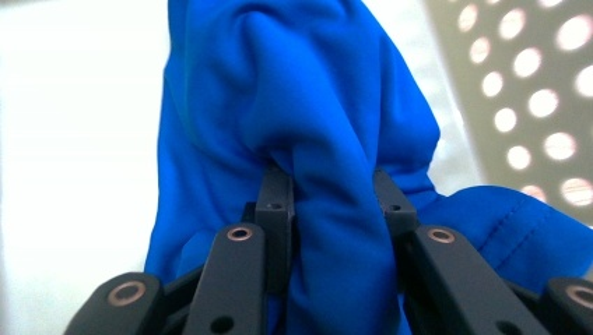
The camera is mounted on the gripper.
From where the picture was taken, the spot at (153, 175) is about 0.117 m away.
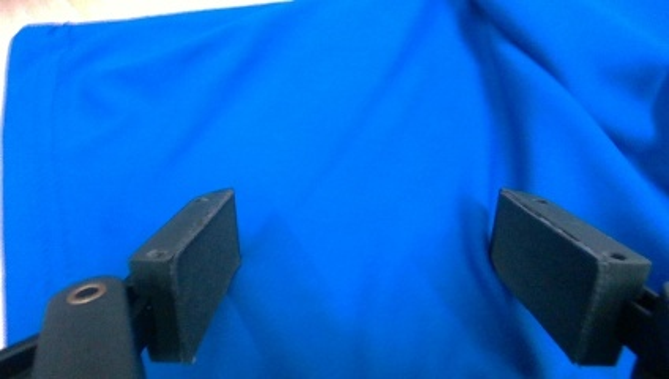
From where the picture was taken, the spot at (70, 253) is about 0.101 m away.
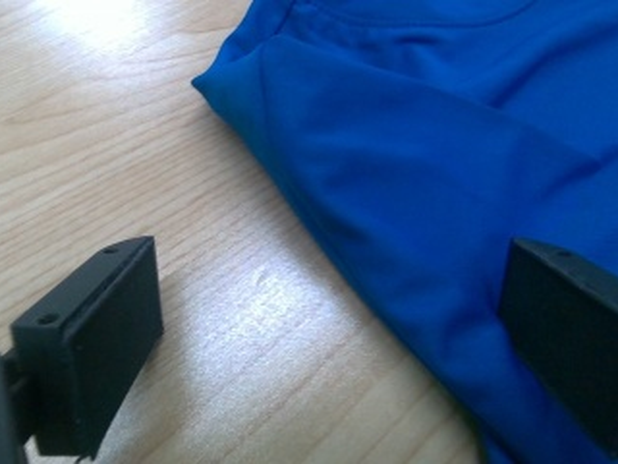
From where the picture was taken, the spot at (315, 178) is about 0.096 m away.
